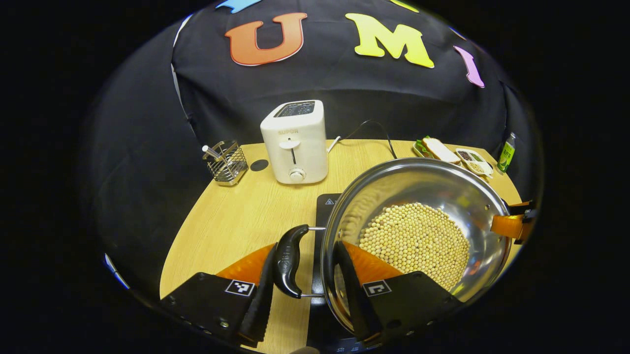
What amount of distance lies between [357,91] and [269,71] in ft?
0.994

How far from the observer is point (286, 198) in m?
0.304

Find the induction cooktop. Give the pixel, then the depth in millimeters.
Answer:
[325, 207], 230 millimeters

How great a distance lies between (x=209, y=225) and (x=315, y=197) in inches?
8.98

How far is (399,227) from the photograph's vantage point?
0.617 ft

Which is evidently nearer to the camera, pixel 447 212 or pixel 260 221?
pixel 447 212

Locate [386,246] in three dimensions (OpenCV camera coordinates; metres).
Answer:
(0.092, 0.098, 0.170)

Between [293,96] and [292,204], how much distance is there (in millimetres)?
405

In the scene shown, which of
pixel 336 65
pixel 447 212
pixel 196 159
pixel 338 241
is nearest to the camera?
pixel 338 241

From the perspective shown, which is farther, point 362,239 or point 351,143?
point 351,143

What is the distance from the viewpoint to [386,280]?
67 mm

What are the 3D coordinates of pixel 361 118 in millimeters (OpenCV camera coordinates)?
(167, -246, 504)

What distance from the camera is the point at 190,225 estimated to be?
0.249m

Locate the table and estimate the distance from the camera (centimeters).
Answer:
(231, 221), 26.2 centimeters

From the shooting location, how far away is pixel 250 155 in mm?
451

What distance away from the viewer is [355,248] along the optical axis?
122 millimetres

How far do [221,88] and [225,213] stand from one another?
48.5 centimetres

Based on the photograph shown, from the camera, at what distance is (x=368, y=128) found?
1.723ft

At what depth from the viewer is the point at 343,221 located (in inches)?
6.17
